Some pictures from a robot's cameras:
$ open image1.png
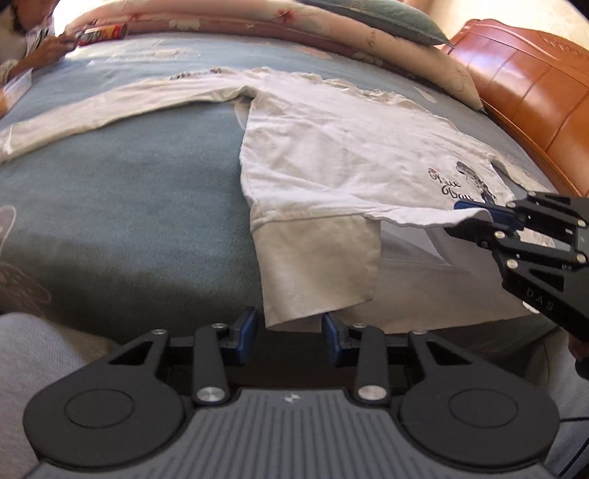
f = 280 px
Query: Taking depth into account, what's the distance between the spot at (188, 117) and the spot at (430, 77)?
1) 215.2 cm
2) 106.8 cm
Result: 2)
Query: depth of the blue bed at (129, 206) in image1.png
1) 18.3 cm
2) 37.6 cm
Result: 1)
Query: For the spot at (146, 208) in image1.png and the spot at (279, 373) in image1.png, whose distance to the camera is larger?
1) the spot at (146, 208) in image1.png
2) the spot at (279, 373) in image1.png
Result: 1)
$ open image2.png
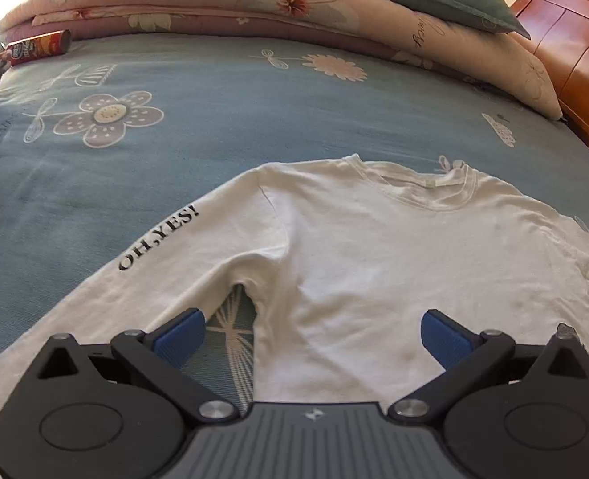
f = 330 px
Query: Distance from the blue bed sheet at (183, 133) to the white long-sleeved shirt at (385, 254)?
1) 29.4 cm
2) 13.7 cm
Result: 1)
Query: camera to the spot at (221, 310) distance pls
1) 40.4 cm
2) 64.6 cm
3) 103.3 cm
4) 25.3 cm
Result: 4)
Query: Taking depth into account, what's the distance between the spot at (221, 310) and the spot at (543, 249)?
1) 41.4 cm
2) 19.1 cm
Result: 1)
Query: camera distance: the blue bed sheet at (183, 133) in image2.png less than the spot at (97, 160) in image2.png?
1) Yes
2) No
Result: 2)
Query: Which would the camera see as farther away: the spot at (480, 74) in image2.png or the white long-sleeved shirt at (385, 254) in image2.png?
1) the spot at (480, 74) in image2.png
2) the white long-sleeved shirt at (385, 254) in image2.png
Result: 1)
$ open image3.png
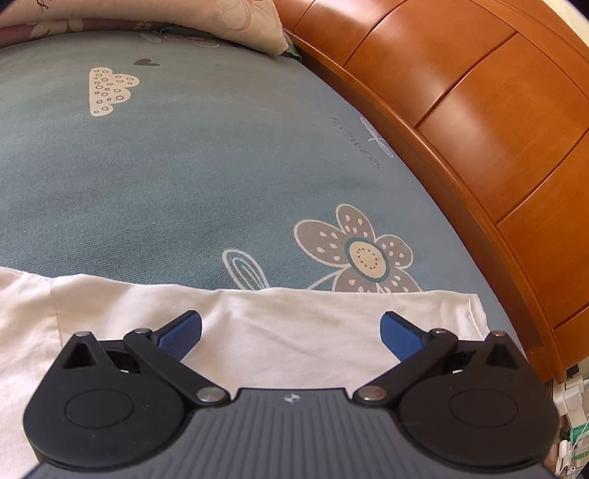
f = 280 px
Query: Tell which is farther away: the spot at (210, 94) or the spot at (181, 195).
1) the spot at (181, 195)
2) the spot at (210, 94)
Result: 2)
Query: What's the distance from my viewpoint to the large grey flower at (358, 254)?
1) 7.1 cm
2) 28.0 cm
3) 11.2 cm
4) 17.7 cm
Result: 2)
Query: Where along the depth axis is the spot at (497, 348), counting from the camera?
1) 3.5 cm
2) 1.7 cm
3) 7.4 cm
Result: 3)
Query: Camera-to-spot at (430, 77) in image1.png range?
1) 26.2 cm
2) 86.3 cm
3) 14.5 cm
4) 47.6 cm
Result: 2)
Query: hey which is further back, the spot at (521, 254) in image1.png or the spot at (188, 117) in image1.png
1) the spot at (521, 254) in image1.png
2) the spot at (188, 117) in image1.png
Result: 2)
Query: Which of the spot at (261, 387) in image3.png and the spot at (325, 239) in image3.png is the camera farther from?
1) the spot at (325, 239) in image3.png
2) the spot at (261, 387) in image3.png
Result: 1)
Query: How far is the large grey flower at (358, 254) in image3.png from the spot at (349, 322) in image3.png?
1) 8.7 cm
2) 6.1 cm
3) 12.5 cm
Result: 1)
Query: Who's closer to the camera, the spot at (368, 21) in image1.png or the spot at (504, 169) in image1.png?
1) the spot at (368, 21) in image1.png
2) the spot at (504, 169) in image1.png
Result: 2)
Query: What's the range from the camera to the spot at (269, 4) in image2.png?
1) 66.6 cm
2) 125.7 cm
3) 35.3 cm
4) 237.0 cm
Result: 1)
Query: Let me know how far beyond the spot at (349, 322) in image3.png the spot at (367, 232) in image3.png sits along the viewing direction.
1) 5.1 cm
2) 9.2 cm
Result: 2)
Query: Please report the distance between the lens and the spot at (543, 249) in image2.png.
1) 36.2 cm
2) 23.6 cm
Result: 1)
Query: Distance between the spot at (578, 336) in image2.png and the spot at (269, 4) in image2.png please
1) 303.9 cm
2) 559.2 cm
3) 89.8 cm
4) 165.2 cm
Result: 3)
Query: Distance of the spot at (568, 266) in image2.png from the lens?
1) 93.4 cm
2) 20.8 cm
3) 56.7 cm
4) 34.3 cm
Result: 4)
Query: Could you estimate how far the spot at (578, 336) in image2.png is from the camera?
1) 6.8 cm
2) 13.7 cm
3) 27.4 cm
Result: 3)
